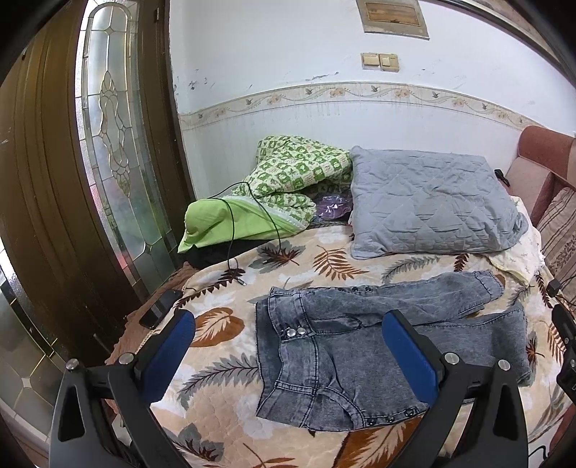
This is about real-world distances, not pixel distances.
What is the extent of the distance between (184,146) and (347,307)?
3.751ft

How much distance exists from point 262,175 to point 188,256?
1.183 ft

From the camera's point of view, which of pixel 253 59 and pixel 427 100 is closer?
pixel 427 100

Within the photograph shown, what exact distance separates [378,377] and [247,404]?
0.22m

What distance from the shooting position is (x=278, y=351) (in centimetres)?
38.3

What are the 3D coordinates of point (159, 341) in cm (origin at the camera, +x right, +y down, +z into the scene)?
(-5.3, 3.9, 7.5)

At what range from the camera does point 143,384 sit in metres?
0.06

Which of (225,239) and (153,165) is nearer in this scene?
(225,239)

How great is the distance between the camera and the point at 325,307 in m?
0.40

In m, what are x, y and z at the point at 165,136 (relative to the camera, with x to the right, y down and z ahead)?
(-0.624, -0.570, 0.906)

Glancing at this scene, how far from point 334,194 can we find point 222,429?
83.5 centimetres

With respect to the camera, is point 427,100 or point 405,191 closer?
point 405,191

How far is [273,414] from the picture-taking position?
259mm

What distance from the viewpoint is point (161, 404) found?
0.28m

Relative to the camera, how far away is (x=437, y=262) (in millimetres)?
555

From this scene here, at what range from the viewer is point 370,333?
389mm

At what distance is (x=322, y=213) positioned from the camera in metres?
0.81

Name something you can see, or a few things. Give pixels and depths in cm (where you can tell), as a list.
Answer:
- wooden door (54, 180)
- green patterned blanket (288, 180): 70.3 cm
- black cable (233, 230)
- leaf-patterned bedspread (223, 360): 37.2 cm
